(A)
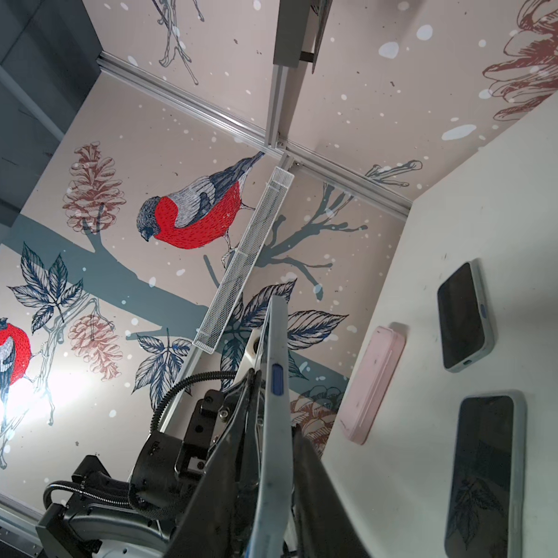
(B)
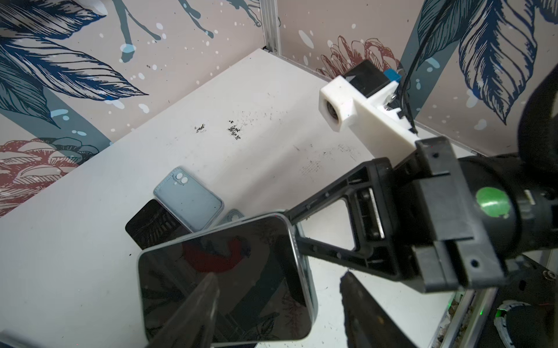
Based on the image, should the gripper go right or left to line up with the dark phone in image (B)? left
